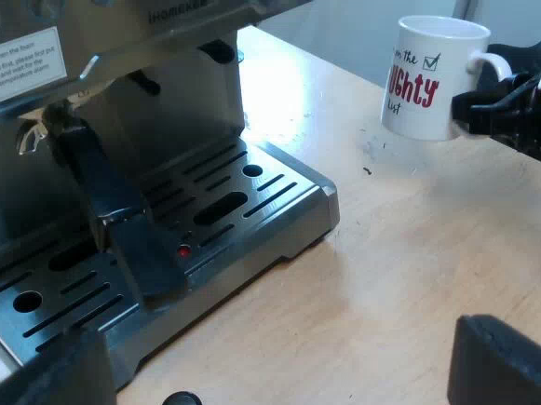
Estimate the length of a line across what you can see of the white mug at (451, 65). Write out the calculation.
True size ≈ 11.4 cm
Edges: (437, 140), (460, 19)
Size in the image = √((460 - 437)² + (140 - 19)²) = 123 px
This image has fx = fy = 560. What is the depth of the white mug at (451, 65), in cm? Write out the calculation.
Distance from the camera = focal length × true size / size in the image = 560 × 11.4 / 123 = 51.9 cm
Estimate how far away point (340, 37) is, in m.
1.517
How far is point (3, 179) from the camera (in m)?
0.388
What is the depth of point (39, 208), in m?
0.425
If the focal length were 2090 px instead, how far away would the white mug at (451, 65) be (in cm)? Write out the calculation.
Distance from the camera = focal length × true size / size in the image = 2090 × 11.4 / 123 = 193.7 cm
